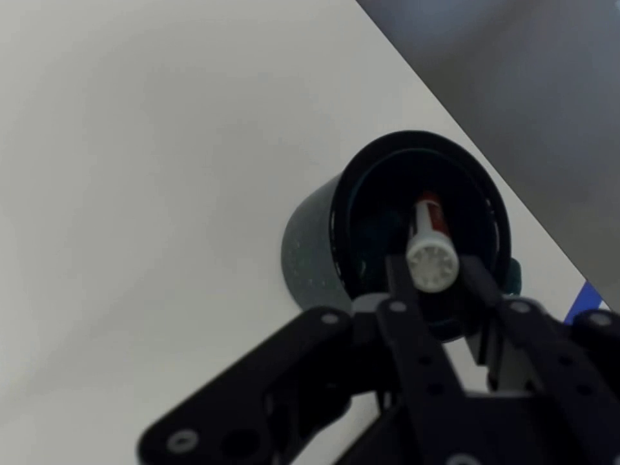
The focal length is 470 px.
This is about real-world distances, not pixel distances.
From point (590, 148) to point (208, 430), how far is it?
3.496ft

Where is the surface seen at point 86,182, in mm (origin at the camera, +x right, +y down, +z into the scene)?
(-118, -26, 260)

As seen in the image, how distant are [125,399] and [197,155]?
13.8cm

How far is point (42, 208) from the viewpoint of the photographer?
25.1 centimetres

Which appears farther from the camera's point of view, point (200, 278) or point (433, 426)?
point (200, 278)

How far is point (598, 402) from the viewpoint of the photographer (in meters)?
0.08

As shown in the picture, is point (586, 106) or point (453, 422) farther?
point (586, 106)

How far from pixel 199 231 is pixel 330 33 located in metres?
0.17

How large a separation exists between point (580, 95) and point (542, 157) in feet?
0.60

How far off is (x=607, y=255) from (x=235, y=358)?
1136 millimetres

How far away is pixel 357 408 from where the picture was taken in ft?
0.95

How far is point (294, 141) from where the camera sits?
12.09 inches

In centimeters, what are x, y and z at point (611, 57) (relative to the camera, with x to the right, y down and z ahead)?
(52.8, -30.8, 79.8)

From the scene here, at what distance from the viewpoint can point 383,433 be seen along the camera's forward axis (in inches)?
3.37

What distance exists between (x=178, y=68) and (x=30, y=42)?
74 millimetres

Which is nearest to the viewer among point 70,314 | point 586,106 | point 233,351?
point 70,314

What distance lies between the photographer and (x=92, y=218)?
25.8 centimetres

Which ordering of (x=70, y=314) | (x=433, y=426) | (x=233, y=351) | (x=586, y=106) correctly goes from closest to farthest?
(x=433, y=426) < (x=70, y=314) < (x=233, y=351) < (x=586, y=106)

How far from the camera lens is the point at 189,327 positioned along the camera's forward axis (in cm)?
26.6

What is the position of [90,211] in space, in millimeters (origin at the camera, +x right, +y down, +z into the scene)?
(-115, -11, 258)

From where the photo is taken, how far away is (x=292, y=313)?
287 mm

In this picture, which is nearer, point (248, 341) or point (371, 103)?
point (248, 341)

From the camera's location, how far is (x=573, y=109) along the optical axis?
2.976ft
